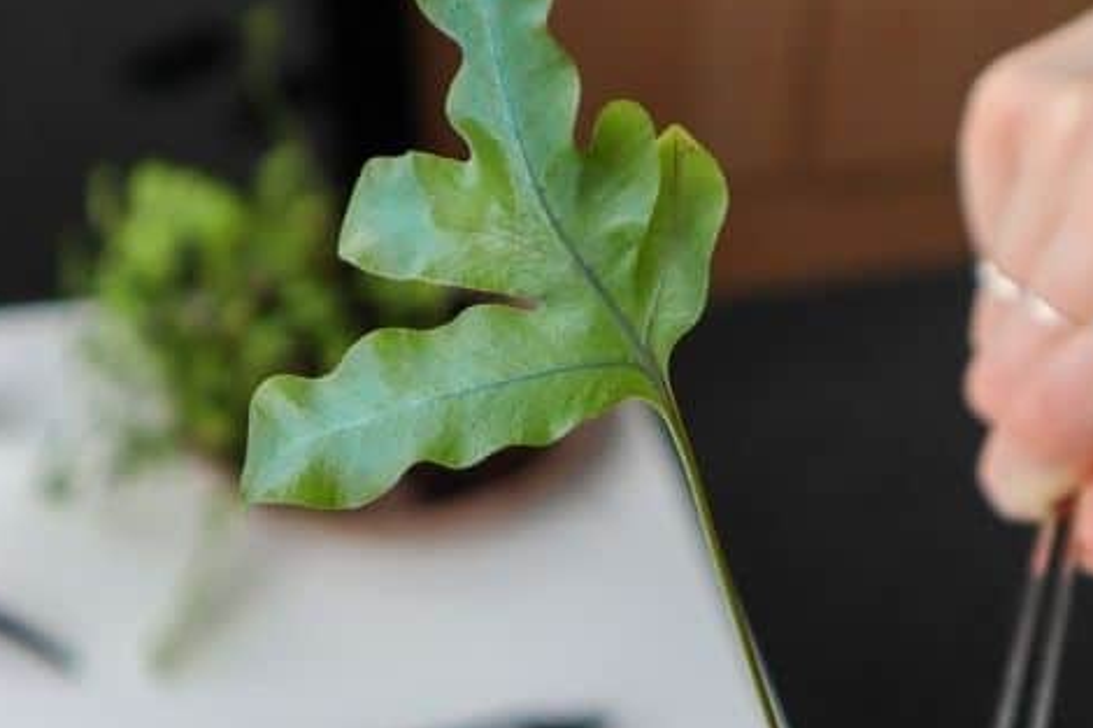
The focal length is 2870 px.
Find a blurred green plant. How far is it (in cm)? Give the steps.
Location: (217, 287)
Edge pixels: (110, 477), (277, 22)
Span in the image = √((277 - 110)² + (477 - 22)²) = 485 px
Physical span ≈ 12.6 cm
Depth = focal length · physical span / span in the image = 2870 · 12.6 / 485 = 74.6 cm
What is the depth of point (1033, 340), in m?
0.626
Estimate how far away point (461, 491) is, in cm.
72.1
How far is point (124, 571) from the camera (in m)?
0.710
